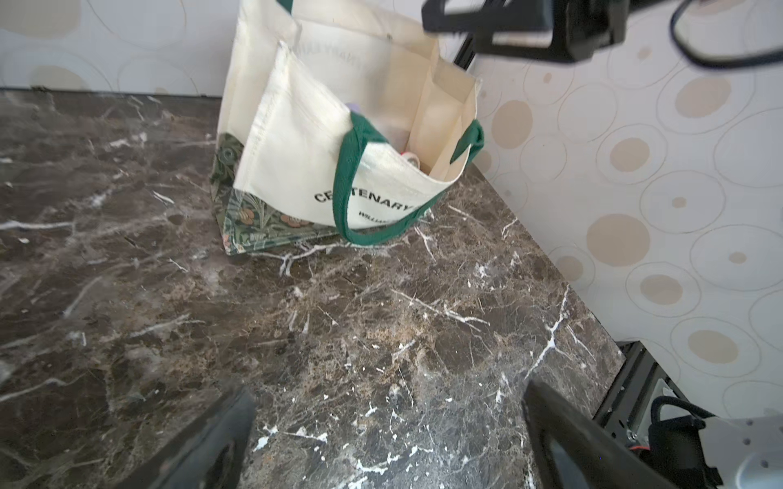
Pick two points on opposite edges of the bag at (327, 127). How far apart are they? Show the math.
Physical size ≈ 28.7 cm
Opposite edges: (218, 127), (480, 127)
Size in pixels = 480 − 218 = 262 px
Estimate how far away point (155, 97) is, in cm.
42.2
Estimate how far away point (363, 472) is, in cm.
27.6
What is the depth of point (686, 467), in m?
0.277
